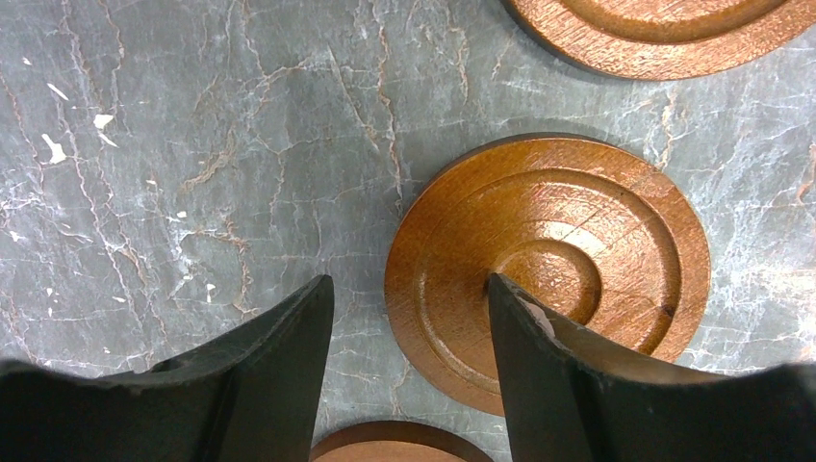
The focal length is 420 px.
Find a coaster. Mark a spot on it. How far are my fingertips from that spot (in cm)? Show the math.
Where the fingertips would meet: pixel (409, 284), depth ≈ 14.9 cm
Coaster: pixel (548, 211), depth ≈ 13.6 cm
Ahead = object depth − fingertip depth = 13.6 − 14.9 = -1.3 cm
Right of the fingertips ≈ 4.6 cm
Down from the fingertips ≈ -2.5 cm
Distance = √(ahead² + right² + down²) = √((-1.3)² + 4.6² + (-2.5)²) = 5.4 cm
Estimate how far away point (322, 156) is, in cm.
14.6
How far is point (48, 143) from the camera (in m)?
0.154
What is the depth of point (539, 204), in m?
0.135
